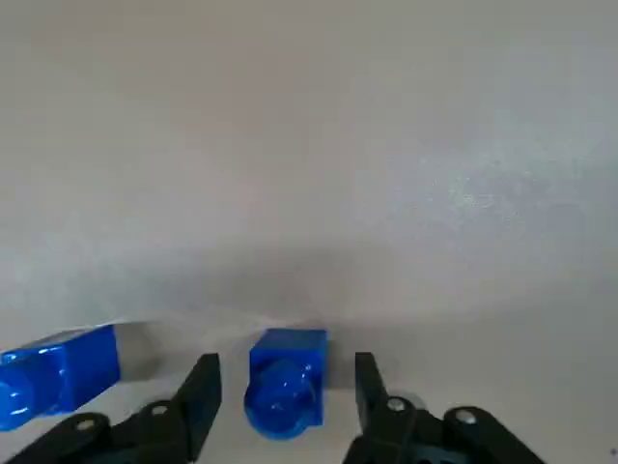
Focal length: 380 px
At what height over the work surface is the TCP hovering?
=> I'd estimate 3.7 centimeters.
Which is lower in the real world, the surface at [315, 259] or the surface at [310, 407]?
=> It's the surface at [315, 259].
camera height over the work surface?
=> It's 19.2 centimeters up.
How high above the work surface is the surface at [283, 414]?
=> Its height is 5.0 centimeters.
